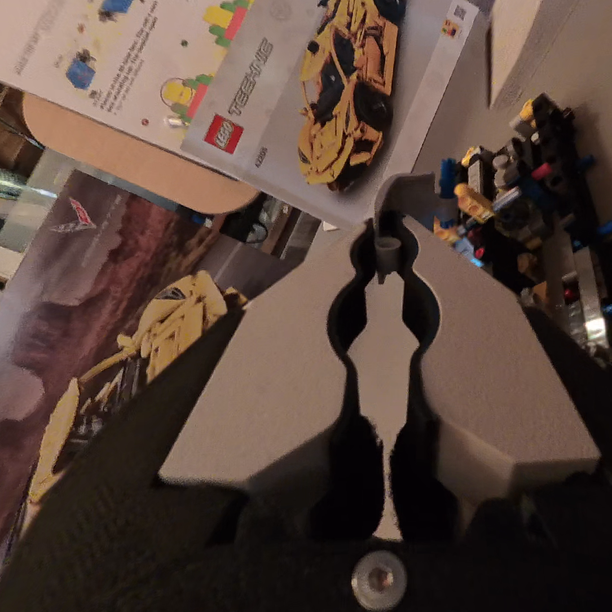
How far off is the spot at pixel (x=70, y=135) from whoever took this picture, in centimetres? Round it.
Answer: 46 centimetres
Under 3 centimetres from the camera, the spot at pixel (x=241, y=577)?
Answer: nope
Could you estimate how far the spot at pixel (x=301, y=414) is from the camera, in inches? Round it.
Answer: 3 inches
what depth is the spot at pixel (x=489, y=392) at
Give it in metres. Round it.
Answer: 0.07 metres
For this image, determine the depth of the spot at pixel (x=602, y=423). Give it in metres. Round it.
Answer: 0.07 metres
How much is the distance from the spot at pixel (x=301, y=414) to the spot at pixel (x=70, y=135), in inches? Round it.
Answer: 19 inches
